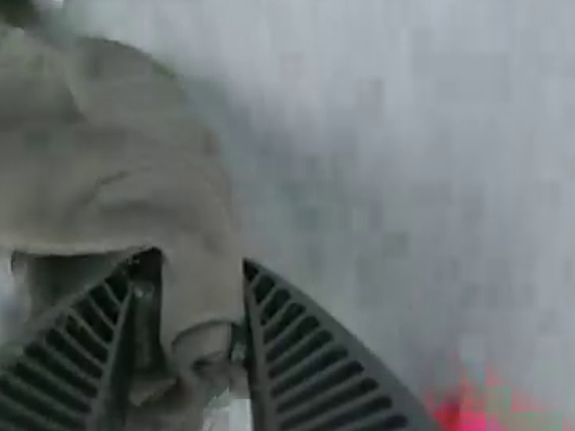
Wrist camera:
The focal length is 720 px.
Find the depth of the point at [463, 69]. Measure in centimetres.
Depth: 33.1 centimetres.
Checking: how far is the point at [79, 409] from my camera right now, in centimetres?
Approximately 9.6 centimetres.
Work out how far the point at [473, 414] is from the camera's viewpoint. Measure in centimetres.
32.8 centimetres.
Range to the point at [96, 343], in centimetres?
It's about 10.8 centimetres away.
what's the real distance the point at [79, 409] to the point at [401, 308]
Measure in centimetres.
Estimated: 23.8 centimetres.
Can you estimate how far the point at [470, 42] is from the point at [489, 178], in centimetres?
Approximately 6.3 centimetres.
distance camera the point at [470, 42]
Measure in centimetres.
Looks like 33.3 centimetres.
